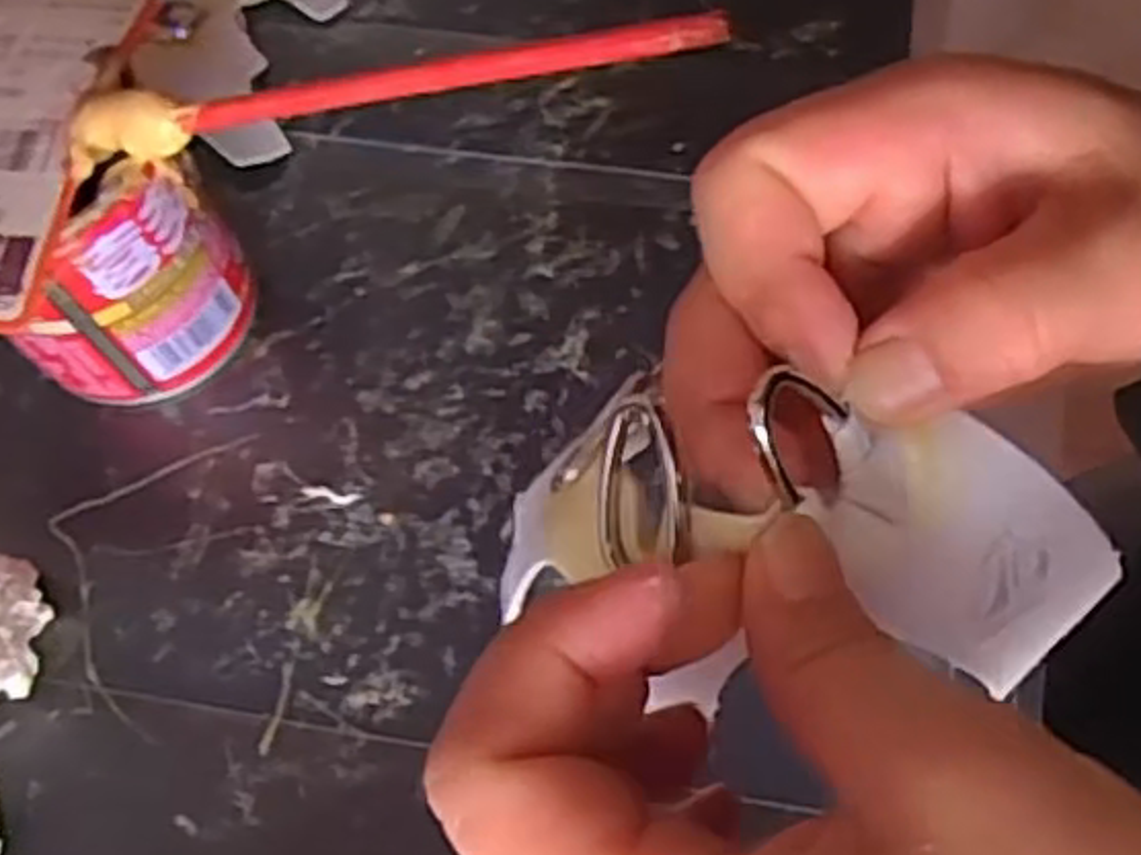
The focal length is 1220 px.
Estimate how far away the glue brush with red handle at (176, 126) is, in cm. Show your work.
Opposite edges: (69, 130), (725, 45)
True size ≈ 13.8 cm
Size in the image = √((725 - 69)² + (130 - 45)²) = 661 px
Depth = focal length · true size / size in the image = 1220 · 13.8 / 661 = 25.5 cm
